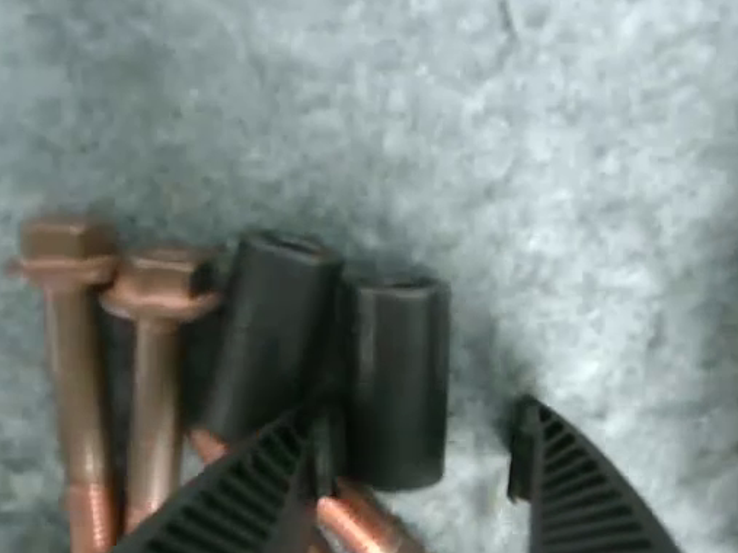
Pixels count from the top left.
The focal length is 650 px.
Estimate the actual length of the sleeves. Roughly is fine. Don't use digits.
four centimetres
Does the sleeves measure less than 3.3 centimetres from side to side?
yep
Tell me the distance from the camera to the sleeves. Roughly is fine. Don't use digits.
eleven centimetres
